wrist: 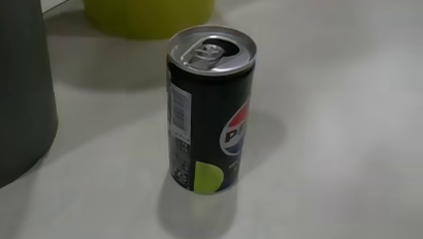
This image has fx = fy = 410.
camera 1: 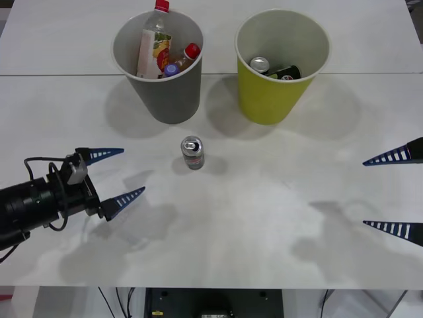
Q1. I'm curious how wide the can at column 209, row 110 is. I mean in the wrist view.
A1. approximately 5.0 cm

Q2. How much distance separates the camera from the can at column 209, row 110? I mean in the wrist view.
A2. approximately 23.3 cm

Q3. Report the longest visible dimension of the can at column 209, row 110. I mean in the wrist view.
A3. approximately 11.2 cm

